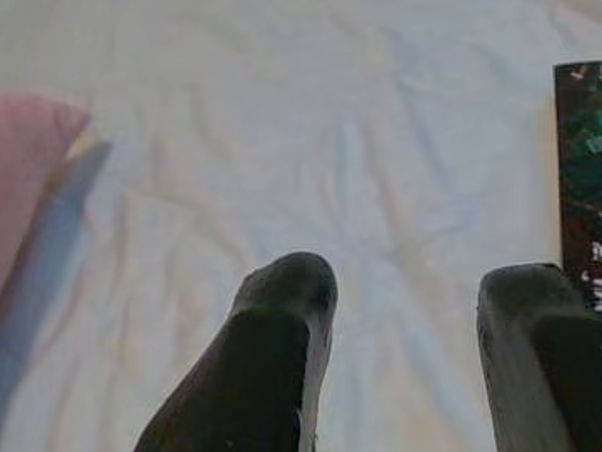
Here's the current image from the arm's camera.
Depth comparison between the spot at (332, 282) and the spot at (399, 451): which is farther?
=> Measured from the camera, the farther of the spot at (332, 282) and the spot at (399, 451) is the spot at (399, 451).
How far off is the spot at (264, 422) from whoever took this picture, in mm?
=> Along the camera's viewing axis, the spot at (264, 422) is 63 mm out.
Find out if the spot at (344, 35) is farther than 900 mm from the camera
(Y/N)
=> N
